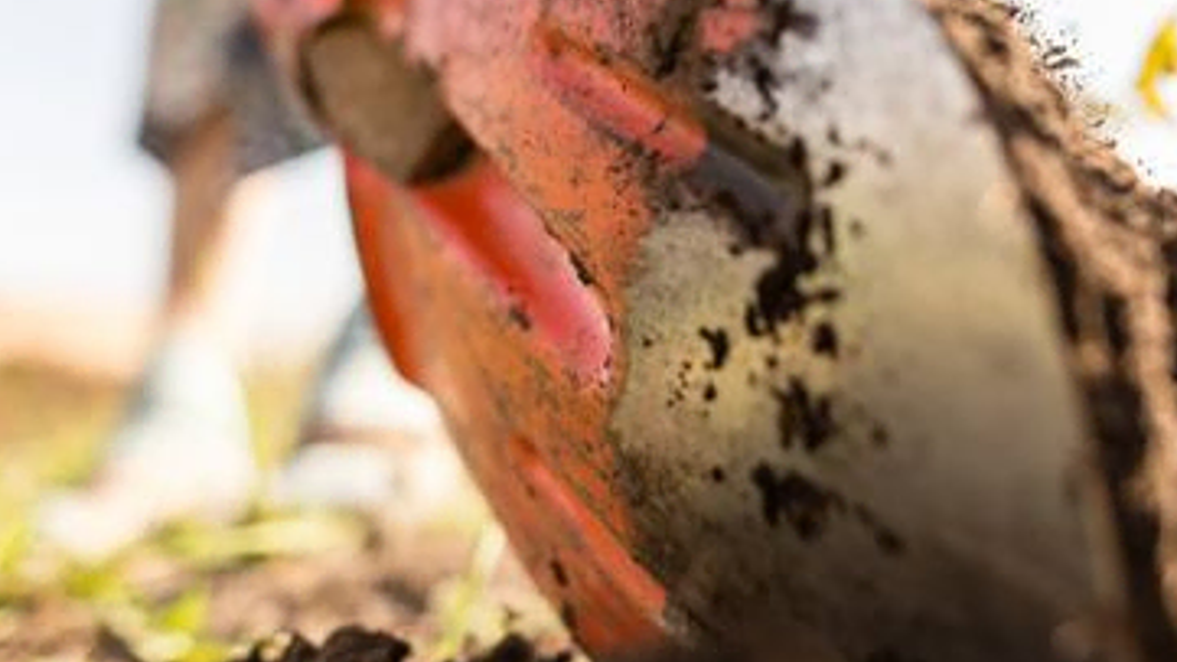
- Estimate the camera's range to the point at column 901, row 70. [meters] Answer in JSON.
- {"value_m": 0.995}
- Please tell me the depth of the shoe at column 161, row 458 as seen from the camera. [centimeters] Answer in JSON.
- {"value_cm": 207.1}
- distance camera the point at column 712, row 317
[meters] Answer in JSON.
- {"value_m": 1.051}
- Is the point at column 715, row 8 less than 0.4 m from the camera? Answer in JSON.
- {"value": false}
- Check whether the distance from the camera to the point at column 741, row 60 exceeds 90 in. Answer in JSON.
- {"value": false}
